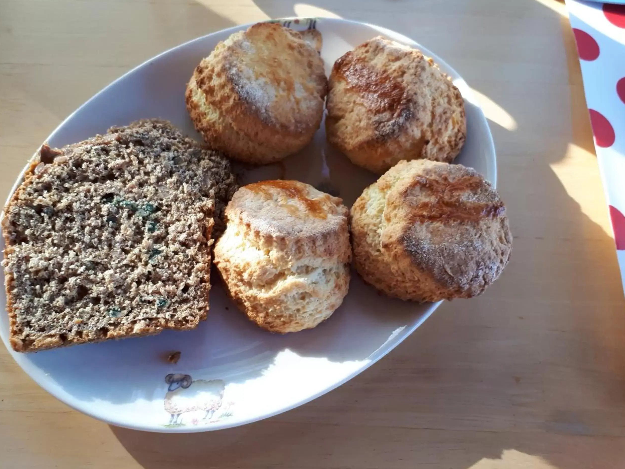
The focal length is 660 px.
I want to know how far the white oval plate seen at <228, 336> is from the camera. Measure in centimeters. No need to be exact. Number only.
31
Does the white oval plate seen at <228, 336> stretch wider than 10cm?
Yes
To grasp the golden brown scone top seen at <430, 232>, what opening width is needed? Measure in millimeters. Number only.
69
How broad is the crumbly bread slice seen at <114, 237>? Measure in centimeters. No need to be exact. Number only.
11
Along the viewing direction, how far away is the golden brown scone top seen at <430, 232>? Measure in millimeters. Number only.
282
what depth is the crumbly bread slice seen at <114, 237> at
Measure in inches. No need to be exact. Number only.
12
